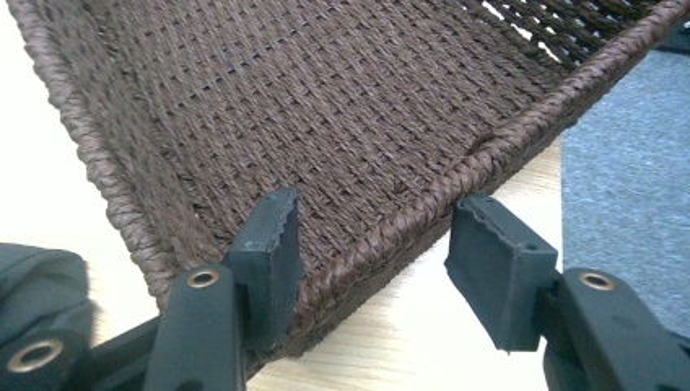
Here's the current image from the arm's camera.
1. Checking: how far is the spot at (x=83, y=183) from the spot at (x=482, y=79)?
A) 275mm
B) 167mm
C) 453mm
A) 275mm
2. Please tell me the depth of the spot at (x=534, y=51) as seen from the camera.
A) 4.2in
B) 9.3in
B) 9.3in
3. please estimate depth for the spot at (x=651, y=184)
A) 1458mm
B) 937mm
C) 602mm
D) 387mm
B) 937mm
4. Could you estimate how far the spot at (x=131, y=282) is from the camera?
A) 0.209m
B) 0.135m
A) 0.209m
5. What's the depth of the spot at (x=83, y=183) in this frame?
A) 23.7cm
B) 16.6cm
A) 23.7cm
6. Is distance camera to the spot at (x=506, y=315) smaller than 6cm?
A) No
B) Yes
A) No
